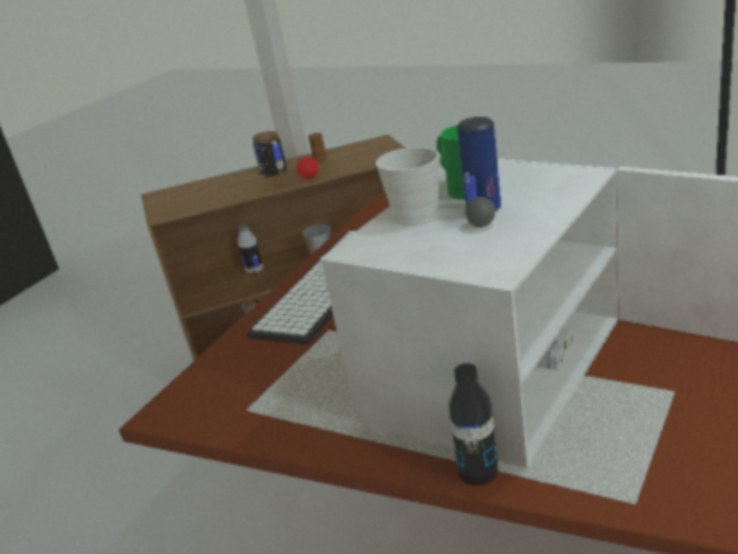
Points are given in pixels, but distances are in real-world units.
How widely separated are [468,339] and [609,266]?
0.410 metres

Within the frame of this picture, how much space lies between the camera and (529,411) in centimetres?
114.4

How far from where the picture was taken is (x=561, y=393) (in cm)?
116.6

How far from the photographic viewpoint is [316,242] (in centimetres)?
242.4

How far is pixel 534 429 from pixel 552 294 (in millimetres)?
205

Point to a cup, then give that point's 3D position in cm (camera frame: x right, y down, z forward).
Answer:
(411, 185), at (6.1, -12.8, 108.2)

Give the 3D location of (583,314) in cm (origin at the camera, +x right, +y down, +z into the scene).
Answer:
(38.4, 6.7, 134.7)

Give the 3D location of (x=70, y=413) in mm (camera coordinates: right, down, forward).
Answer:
(-919, 426, 2551)

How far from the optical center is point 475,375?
975 mm

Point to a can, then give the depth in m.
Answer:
[479,160], 1.074 m

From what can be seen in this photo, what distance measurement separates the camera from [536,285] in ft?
3.901

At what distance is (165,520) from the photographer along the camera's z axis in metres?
2.041

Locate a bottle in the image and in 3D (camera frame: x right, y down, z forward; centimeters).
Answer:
[473,427], at (13.7, 19.5, 99.0)

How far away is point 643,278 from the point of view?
1251mm

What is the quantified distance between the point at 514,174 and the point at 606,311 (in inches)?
11.90

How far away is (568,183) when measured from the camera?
116.9 centimetres

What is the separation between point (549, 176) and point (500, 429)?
0.417m
